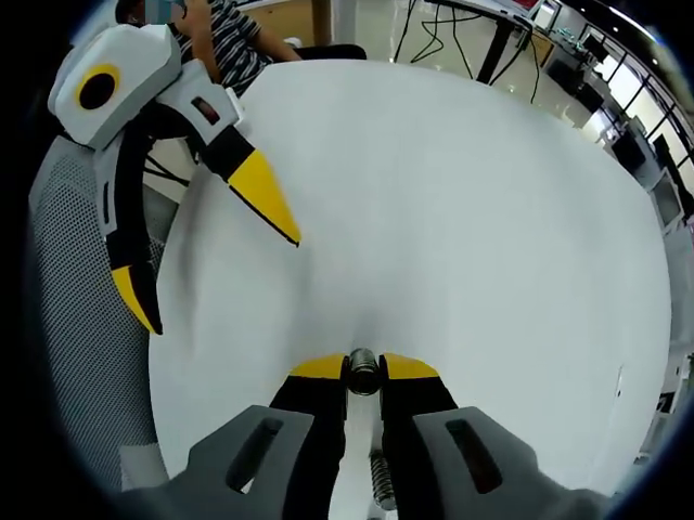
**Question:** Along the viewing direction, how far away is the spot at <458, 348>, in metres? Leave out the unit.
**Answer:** 0.14

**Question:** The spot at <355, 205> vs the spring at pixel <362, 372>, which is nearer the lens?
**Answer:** spring at pixel <362, 372>

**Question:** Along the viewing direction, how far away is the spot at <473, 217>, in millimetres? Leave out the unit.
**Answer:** 174

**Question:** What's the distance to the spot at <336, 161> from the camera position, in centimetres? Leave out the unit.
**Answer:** 19

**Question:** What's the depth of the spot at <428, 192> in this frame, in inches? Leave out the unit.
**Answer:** 7

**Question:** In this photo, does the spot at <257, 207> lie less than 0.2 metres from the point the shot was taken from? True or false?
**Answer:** true

